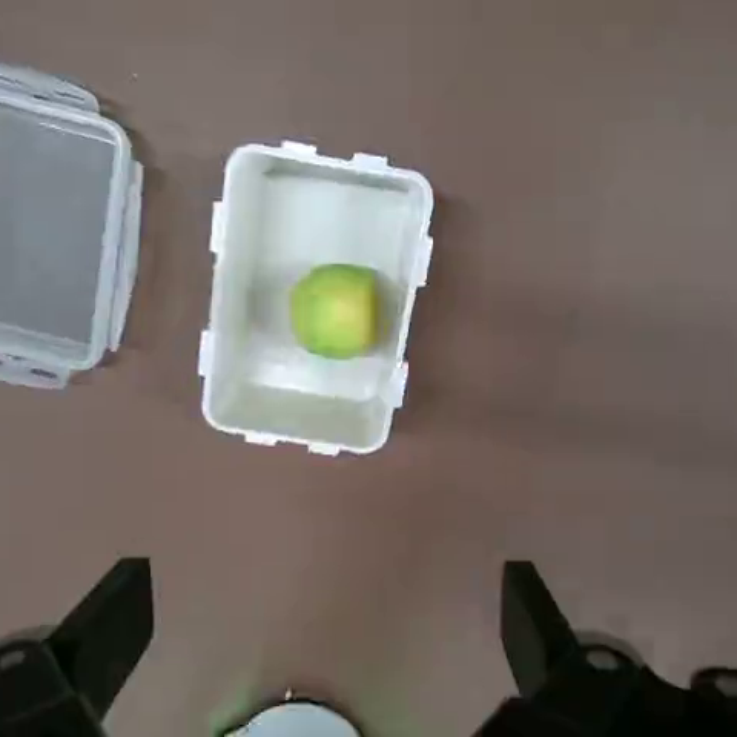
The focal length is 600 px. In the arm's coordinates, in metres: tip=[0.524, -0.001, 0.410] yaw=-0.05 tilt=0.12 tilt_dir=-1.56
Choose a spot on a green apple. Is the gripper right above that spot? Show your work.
Green apple: pixel (337, 312)
Going straight down, the gripper lands at: (355, 335)
Offset right in the picture ≈ -0.015 m
Offset up in the picture ≈ 0.019 m
Picture right, in the arm's axes = (cos(yaw), sin(yaw)) = (cos(-0.05), sin(-0.05)) = (0.999, -0.050)
Picture up, in the arm's axes = (-sin(yaw), cos(yaw)) = (0.050, 0.999)
Move = offset right · picture right + offset up · picture up = -0.015 · (0.999, -0.050) + 0.019 · (0.050, 0.999) = (-0.014, 0.020) m
New position = tip + move = (0.524, -0.001) + (-0.014, 0.020) = (0.510, 0.019) m
Length of the move = √((-0.014)² + 0.020²) = 0.024 m
Lined up (within 0.02 m)? 0.024 ≥ 0.02, so no
